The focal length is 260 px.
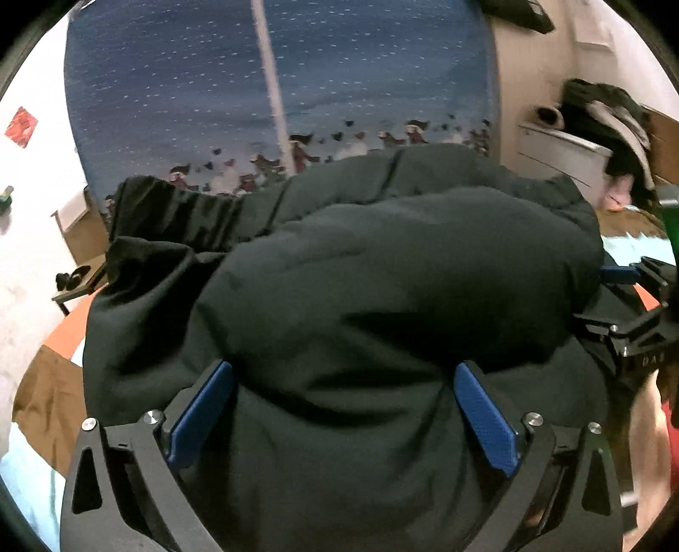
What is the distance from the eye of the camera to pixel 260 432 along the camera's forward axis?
88 mm

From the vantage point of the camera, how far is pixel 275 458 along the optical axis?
0.08m

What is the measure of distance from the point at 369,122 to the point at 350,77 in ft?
0.50

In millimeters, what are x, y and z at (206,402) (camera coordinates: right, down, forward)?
(-49, 42, 80)

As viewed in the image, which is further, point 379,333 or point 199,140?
point 199,140

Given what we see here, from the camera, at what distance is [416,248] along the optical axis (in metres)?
0.09

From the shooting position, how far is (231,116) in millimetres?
557

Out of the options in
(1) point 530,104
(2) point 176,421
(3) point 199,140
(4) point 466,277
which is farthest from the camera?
(1) point 530,104

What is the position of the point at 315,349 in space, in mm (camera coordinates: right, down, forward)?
(-9, 22, 92)

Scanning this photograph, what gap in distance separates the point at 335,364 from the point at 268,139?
0.71 m

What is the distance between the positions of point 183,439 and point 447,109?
95.0 centimetres

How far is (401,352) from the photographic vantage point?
0.09 metres

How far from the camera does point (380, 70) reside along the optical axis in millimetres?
553

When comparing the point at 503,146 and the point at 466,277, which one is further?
the point at 503,146

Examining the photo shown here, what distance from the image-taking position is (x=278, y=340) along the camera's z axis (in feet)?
0.31

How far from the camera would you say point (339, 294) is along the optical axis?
0.304 feet

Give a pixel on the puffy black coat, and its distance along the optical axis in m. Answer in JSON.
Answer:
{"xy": [361, 306], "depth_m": 0.090}

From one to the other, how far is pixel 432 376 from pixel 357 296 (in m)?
0.05
